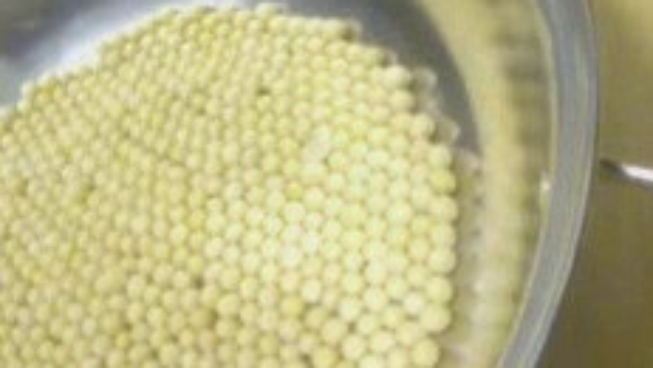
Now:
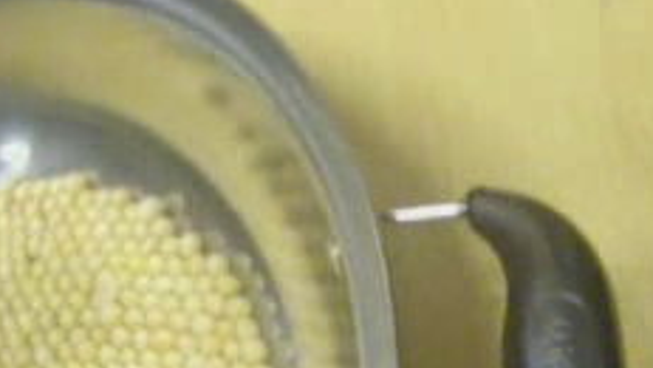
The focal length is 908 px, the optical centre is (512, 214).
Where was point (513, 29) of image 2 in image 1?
out of view
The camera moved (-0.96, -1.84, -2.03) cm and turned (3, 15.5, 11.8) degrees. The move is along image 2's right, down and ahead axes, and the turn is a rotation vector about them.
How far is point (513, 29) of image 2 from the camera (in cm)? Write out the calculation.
Same point in image 1: out of view, so can't triangulate
Estimated depth ≈ 29.5 cm
